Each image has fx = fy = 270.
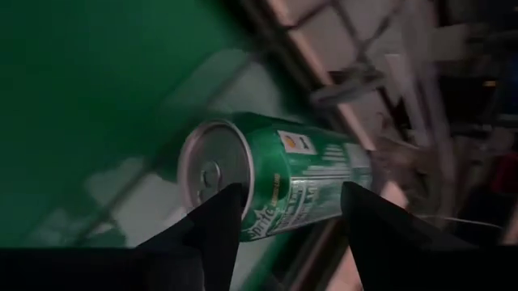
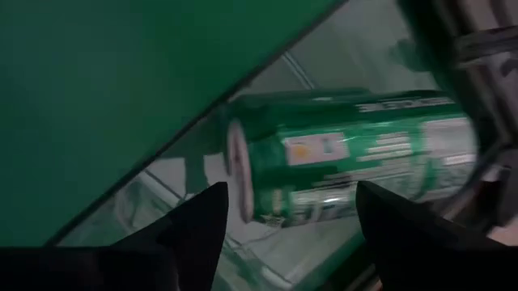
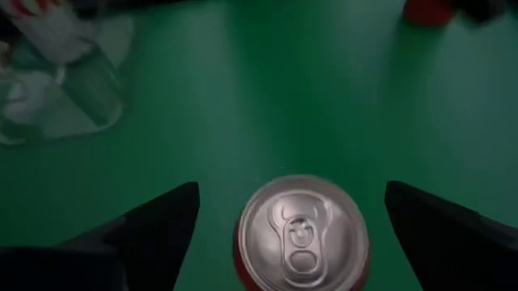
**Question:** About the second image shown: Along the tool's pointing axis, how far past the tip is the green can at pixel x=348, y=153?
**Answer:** 0.6 centimeters.

